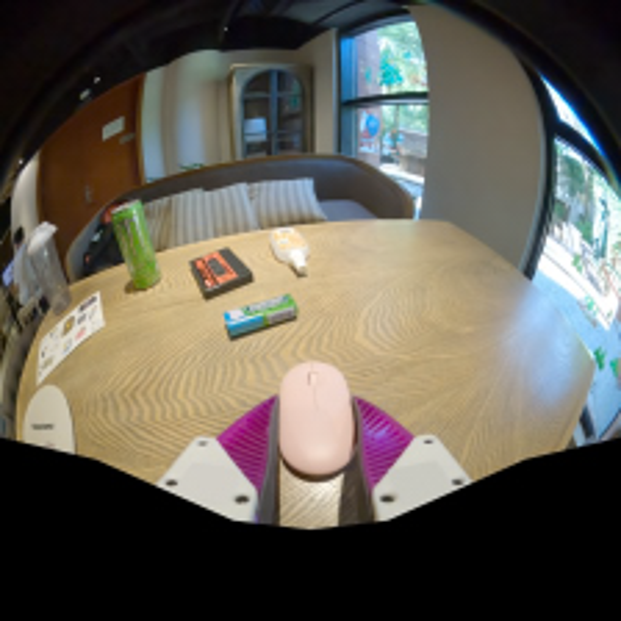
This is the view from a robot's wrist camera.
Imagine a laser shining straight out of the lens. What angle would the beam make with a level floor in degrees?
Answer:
40
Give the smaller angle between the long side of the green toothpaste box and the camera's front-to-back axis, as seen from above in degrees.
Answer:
63
